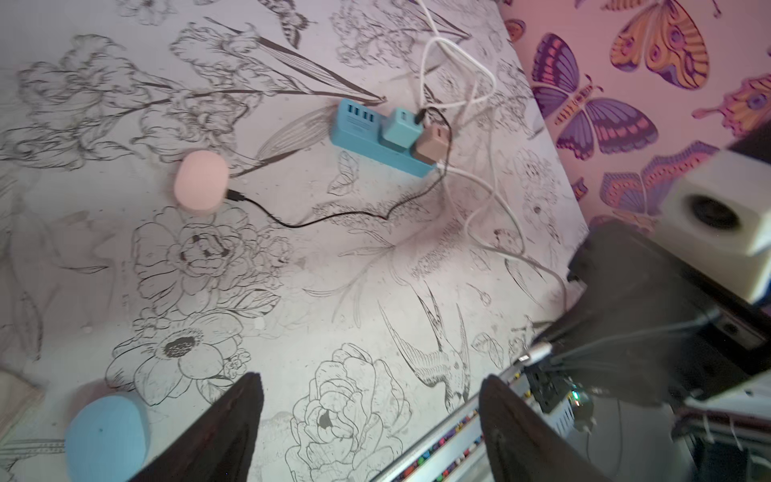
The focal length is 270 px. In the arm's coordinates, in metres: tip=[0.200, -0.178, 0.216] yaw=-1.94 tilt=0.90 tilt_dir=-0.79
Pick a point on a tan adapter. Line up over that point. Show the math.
Tan adapter: pixel (431, 143)
Going straight down, the gripper lands at: (277, 354)
Gap right in the image ~ 0.156 m
Gap up in the image ~ 0.238 m
Image right, in the arm's axes = (cos(yaw), sin(yaw)) = (cos(-1.94), sin(-1.94)) = (-0.361, -0.933)
Image up, in the arm's axes = (-sin(yaw), cos(yaw)) = (0.933, -0.361)
Move = gap right * image right + gap up * image up = 0.156 * (-0.361, -0.933) + 0.238 * (0.933, -0.361) = (0.166, -0.231) m
New position = tip + move = (0.200, -0.178) + (0.166, -0.231) = (0.366, -0.409) m
Distance to move = sqrt(0.166**2 + (-0.231)**2) = 0.284 m
Already lined up (within 0.02 m)? 0.284 >= 0.02, so no
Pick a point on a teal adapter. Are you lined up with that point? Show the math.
Teal adapter: pixel (400, 129)
Going straight down, the gripper lands at: (277, 354)
Gap right in the image ~ 0.108 m
Gap up in the image ~ 0.241 m
Image right, in the arm's axes = (cos(yaw), sin(yaw)) = (cos(-1.94), sin(-1.94)) = (-0.361, -0.933)
Image up, in the arm's axes = (-sin(yaw), cos(yaw)) = (0.933, -0.361)
Move = gap right * image right + gap up * image up = 0.108 * (-0.361, -0.933) + 0.241 * (0.933, -0.361) = (0.186, -0.188) m
New position = tip + move = (0.200, -0.178) + (0.186, -0.188) = (0.386, -0.366) m
Distance to move = sqrt(0.186**2 + (-0.188)**2) = 0.264 m
Lined up (within 0.02 m)? 0.264 >= 0.02, so no
